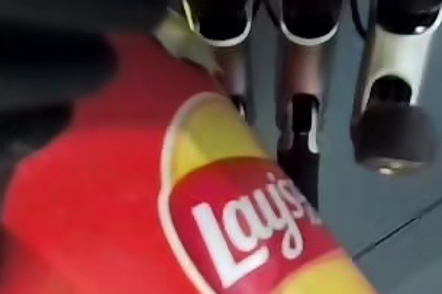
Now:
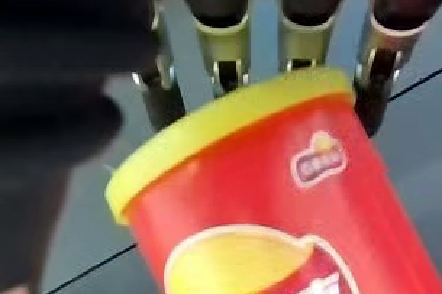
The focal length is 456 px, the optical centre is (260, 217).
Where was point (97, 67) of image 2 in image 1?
on the gripper
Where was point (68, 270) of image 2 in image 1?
out of view
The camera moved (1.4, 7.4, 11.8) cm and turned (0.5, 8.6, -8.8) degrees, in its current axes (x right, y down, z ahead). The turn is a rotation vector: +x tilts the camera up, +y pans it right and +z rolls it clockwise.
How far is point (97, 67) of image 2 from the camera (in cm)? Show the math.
In image 1: it moves with the camera, so can't triangulate
Depth by eye ≈ 5.6 cm
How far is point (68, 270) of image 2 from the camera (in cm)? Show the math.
In image 1: out of view, so can't triangulate
Depth by eye ≈ 33.6 cm
